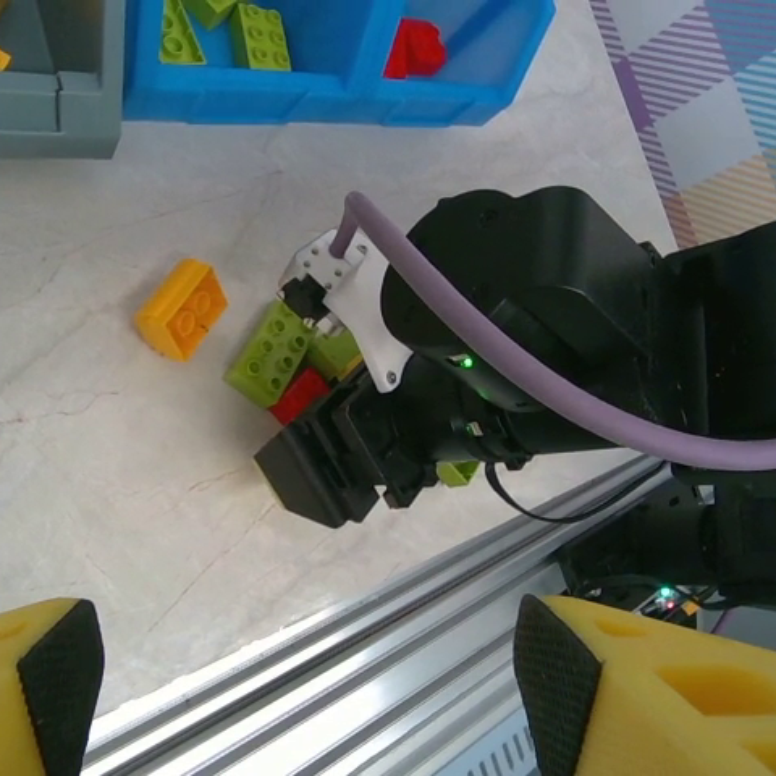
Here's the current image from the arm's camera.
Which side of the yellow lego at (180, 314) is its near side to the gripper, right or left, as the camera sees it? Return JSON. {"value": "right"}
If the gripper pushed the yellow lego at (180, 314) sideways away from itself, which way would the yellow lego at (180, 314) slide, right or left, from the camera's view? Return JSON. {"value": "left"}
